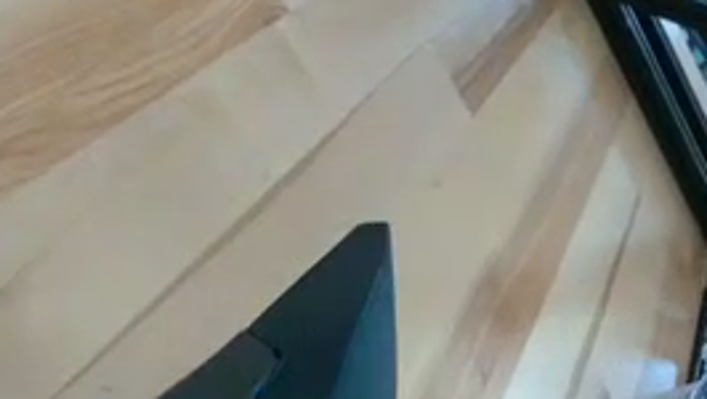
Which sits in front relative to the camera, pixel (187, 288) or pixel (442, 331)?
Pixel (187, 288).
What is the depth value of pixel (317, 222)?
12.1 in.
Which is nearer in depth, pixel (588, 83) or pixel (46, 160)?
Pixel (46, 160).
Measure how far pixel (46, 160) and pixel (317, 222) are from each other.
3.9 in.
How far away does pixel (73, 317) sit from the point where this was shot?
9.1 in.
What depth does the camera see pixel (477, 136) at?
16.1 in.
